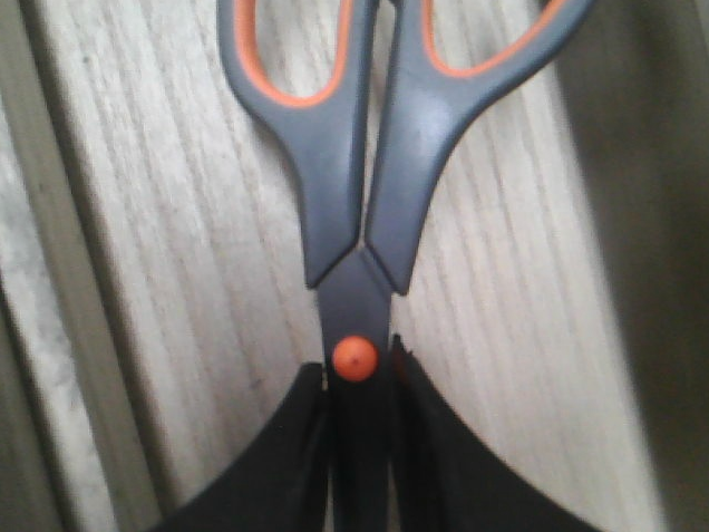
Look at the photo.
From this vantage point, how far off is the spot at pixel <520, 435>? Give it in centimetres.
Approximately 17.3 cm.

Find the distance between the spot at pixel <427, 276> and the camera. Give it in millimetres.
Approximately 165 mm.

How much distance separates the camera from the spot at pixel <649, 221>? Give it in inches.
7.3 in, roughly.

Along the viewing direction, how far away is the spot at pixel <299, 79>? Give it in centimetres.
Roughly 15.3 cm.

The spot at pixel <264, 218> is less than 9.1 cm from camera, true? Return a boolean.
False

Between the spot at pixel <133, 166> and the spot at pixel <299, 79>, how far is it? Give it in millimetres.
They're about 51 mm apart.

